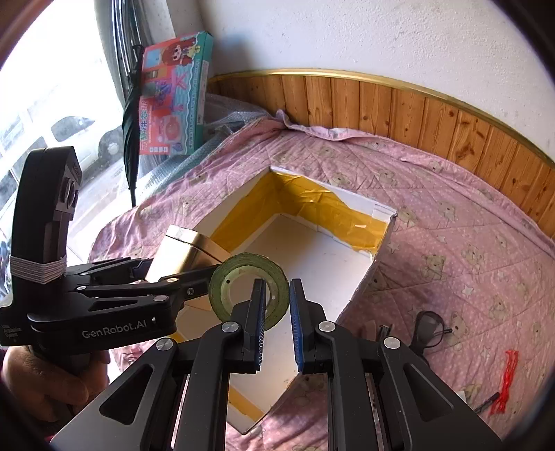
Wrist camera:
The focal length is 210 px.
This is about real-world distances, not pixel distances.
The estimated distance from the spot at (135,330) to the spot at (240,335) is 5.3 centimetres.
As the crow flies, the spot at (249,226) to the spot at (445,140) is 53.3 centimetres.
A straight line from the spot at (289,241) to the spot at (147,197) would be 49.0 centimetres long.
